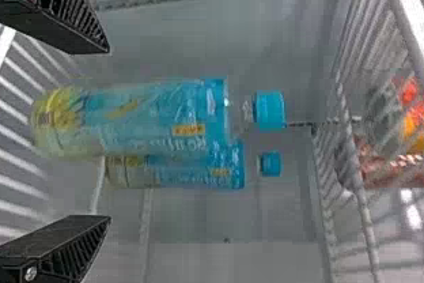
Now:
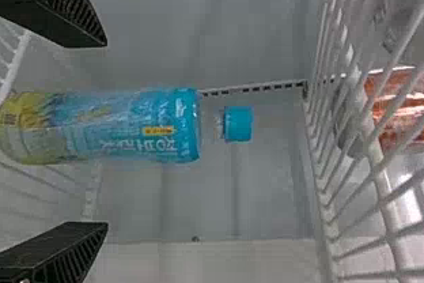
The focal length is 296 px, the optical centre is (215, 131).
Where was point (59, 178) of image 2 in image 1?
[128, 194]
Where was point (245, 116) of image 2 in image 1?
[276, 160]
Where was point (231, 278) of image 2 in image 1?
[256, 271]
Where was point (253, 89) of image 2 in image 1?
hidden
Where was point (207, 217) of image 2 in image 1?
[236, 224]
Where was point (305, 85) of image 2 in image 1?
[313, 125]
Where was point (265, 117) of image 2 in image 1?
[281, 147]
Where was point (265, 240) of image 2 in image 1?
[281, 243]
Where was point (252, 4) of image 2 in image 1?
[280, 75]
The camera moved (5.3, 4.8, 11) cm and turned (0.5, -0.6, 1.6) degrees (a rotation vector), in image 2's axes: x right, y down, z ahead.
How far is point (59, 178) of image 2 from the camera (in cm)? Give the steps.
In image 1: (128, 194)
Lens distortion: small
Without the rotation = (128, 194) rotated by (-0.5, 0.6, -1.6) degrees = (133, 199)
Shift in x = 133 - 59 = 74 px
Pixels from centre = 133 - 215 = -82 px
Depth = (focal length * move right - pixels from centre * move ahead) / shift = (296 * 5.3 - (-82) * 11) / 74 = (1568.8 - (-902)) / 74 = 2470.8 / 74 = 33.4 cm
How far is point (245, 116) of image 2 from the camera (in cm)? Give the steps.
In image 1: (276, 160)
Lens distortion: small
Without the rotation = (276, 160) rotated by (-0.5, 0.6, -1.6) degrees = (280, 161)
Shift in y = 161 - 116 = 45 px
Pixels from centre = 161 - 131 = 30 px
Depth = (focal length * move down - pixels from centre * move ahead) / shift = (296 * 4.8 - 30 * 11) / 45 = (1420.8 - 330) / 45 = 1090.8 / 45 = 24.2 cm
